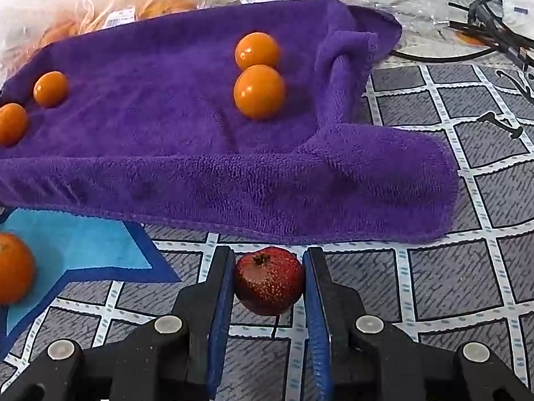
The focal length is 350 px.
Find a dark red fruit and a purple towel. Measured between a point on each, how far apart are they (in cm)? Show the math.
Dark red fruit: pixel (269, 275), depth ≈ 10.6 cm
Purple towel: pixel (148, 138), depth ≈ 22.0 cm
Offset across the image ≈ 9.4 cm
Depth offset = 22.0 - 10.6 = 11.4 cm
Total distance = √(offset across the image² + depth offset²) = √(9.4² + 11.4²) = 14.8 cm
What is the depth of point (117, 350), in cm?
6.4
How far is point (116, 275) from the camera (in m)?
0.15
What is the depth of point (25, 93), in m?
0.29
